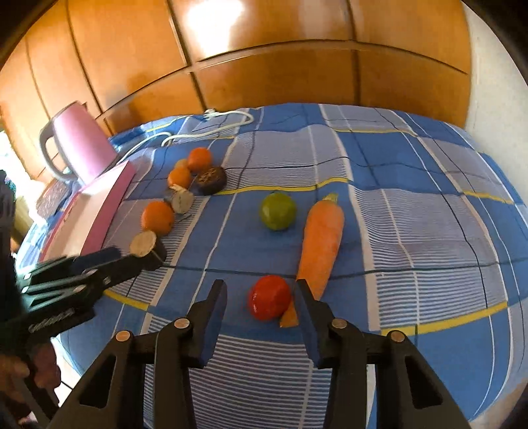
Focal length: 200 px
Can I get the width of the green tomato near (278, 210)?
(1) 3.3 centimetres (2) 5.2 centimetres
1
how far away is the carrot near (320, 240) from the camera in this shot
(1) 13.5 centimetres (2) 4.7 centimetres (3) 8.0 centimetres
1
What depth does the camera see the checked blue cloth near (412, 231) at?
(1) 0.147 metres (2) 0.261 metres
1
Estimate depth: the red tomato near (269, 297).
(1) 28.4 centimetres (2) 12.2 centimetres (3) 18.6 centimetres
2
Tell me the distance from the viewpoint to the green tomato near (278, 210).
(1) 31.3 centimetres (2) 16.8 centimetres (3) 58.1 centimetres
2
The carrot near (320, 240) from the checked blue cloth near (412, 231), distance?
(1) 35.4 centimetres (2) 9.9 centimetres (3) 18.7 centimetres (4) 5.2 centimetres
2
